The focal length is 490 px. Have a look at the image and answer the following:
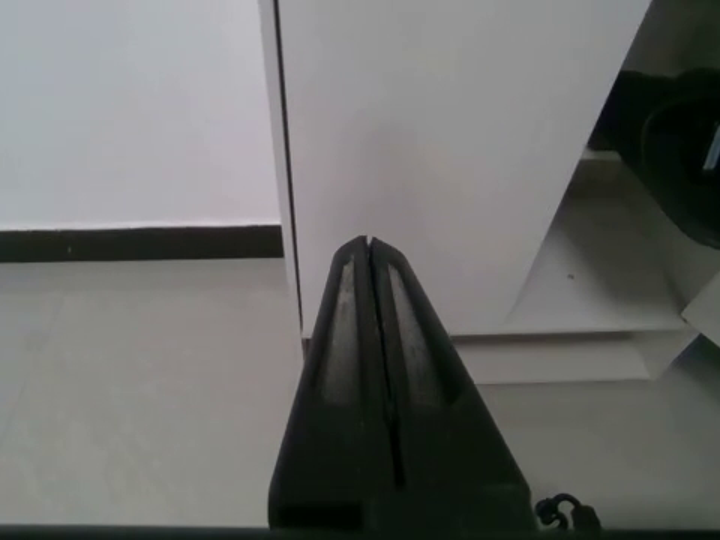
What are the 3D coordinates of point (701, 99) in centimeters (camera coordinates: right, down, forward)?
(20.8, -10.5, 31.2)

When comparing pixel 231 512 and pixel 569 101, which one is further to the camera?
pixel 231 512

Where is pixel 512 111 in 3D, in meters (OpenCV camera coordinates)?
(0.095, -0.100, 0.316)

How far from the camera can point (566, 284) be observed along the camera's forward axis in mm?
533

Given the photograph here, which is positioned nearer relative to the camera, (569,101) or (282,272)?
(569,101)

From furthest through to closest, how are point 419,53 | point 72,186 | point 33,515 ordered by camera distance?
point 72,186, point 33,515, point 419,53

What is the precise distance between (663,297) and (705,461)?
0.195 m

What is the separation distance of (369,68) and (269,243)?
40.4cm

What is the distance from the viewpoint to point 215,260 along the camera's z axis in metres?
0.669

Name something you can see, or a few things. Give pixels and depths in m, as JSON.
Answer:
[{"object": "floor", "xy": [74, 405], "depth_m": 0.533}]

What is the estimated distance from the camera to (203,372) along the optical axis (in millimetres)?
569

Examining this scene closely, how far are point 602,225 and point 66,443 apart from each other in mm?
655

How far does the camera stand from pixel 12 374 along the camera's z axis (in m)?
0.552

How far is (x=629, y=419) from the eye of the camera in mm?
579

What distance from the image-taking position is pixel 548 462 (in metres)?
0.541

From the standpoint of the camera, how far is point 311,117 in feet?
0.995

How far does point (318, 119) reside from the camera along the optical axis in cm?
30.5

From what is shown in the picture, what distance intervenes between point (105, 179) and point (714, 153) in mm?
593
